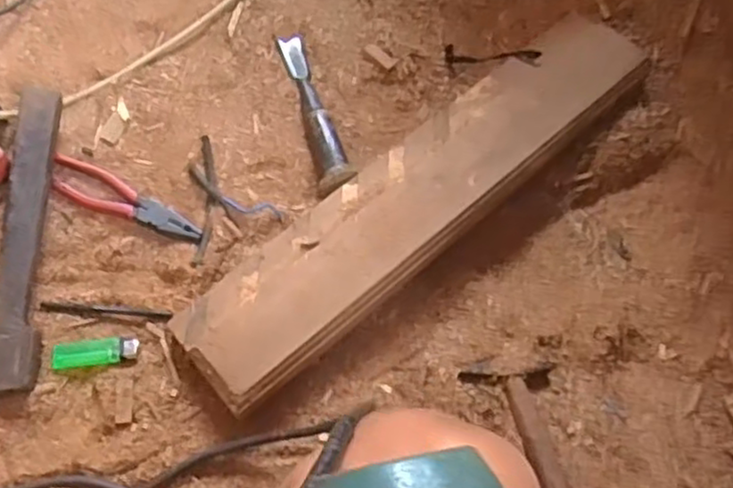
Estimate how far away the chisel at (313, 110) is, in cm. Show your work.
Edge pixels: (296, 34), (337, 189)
True size ≈ 18.7 cm
Apparent size = √((337 − 296)² + (189 − 34)²) = 160 px
Focal length ≈ 710 px
Distance from the camera = focal length × true size / apparent size = 710 × 18.7 / 160 = 83.0 cm
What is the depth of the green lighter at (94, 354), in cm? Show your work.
Edge pixels: (50, 358), (139, 348)
True size ≈ 8.7 cm
Apparent size = √((139 − 50)² + (358 − 348)²) = 90 px
Distance from the camera = focal length × true size / apparent size = 710 × 8.7 / 90 = 68.6 cm
